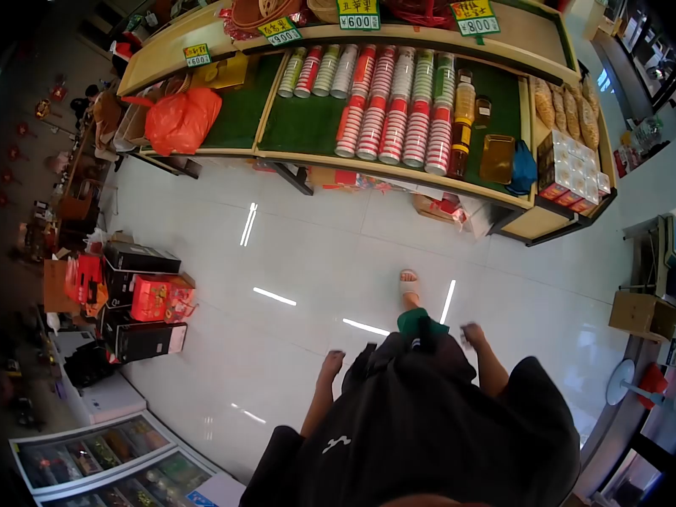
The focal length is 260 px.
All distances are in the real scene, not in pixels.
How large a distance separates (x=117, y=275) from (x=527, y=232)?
2673 mm

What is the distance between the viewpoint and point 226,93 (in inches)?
45.72

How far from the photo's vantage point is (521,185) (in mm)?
755

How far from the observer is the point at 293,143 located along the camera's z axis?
104.4 centimetres

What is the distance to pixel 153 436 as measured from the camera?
1522mm

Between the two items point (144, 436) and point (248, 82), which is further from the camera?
point (144, 436)

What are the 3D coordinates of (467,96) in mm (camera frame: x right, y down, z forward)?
(514, -616, 795)

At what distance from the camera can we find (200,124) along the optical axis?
1127 mm

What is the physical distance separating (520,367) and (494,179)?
699mm

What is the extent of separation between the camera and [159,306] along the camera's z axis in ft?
5.236

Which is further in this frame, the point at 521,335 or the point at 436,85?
the point at 521,335

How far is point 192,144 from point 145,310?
3.998ft

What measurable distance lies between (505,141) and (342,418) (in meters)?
1.012

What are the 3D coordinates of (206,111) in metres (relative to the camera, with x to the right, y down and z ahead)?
(-0.714, -0.777, 1.135)

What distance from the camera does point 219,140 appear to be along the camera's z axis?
1.156 metres

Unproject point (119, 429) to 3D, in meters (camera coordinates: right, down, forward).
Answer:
(-2.182, 1.793, 1.432)

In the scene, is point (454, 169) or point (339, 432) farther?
point (454, 169)

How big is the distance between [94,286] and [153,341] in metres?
0.613

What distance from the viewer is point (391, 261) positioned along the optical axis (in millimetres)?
1778

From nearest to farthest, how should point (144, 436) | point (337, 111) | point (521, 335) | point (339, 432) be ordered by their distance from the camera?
point (339, 432) → point (337, 111) → point (521, 335) → point (144, 436)

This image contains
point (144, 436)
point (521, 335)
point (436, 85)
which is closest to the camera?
point (436, 85)

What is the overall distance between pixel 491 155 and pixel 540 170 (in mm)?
220

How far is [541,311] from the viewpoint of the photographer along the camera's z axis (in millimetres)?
1247
